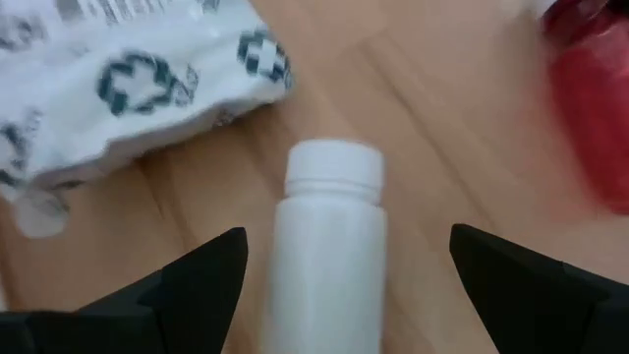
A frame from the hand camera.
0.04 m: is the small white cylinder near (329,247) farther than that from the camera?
Yes

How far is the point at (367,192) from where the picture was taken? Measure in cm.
10.4 cm, roughly.

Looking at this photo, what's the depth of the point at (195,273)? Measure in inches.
I'd estimate 2.9 in.

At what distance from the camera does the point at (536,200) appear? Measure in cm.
I'd estimate 12.9 cm.

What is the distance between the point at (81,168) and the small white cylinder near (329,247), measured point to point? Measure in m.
~0.081 m

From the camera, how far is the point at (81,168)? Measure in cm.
It's 9.8 cm away.

